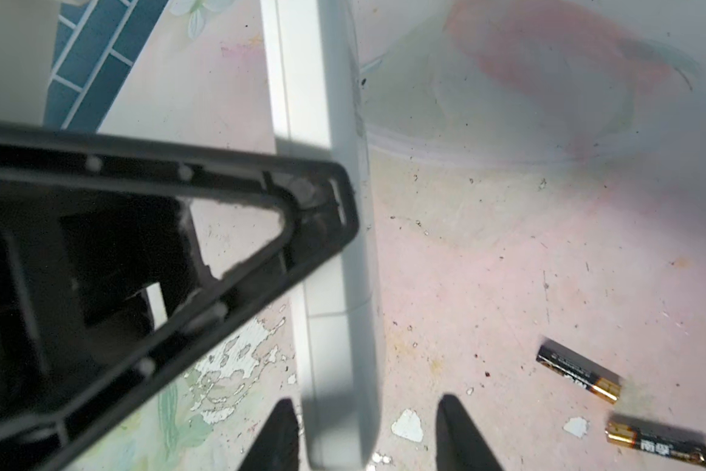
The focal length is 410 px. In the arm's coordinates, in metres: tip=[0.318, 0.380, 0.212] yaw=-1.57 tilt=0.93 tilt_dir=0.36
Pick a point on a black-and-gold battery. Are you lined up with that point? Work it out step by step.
Black-and-gold battery: pixel (647, 440)
Spot straight below the gripper: (355, 418)
Gap right in the picture ~ 0.080 m
Gap up in the picture ~ -0.025 m
Picture right, in the arm's axes = (cos(yaw), sin(yaw)) = (cos(-1.57), sin(-1.57)) = (0.001, -1.000)
Picture up, in the arm's axes = (-sin(yaw), cos(yaw)) = (1.000, 0.001)
Move = gap right * picture right + gap up * picture up = 0.080 * (0.001, -1.000) + (-0.025) * (1.000, 0.001) = (-0.025, -0.080) m
Target = tip + move = (0.318, 0.380) + (-0.025, -0.080) = (0.293, 0.300) m
Distance to move = sqrt((-0.025)**2 + (-0.080)**2) = 0.084 m
Lined up (within 0.02 m)? 0.084 >= 0.02, so no
